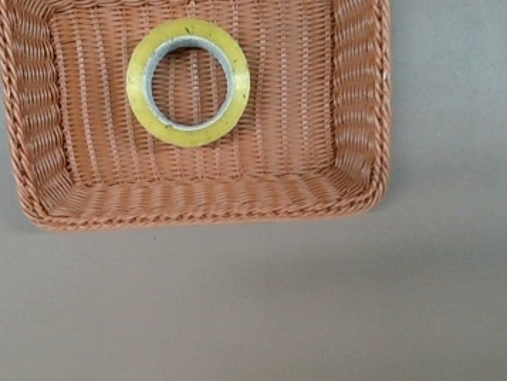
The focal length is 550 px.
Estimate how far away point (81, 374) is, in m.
0.621
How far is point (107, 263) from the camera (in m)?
0.594
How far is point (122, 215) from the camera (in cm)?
52.6
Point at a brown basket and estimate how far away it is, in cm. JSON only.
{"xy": [301, 0], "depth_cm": 53.2}
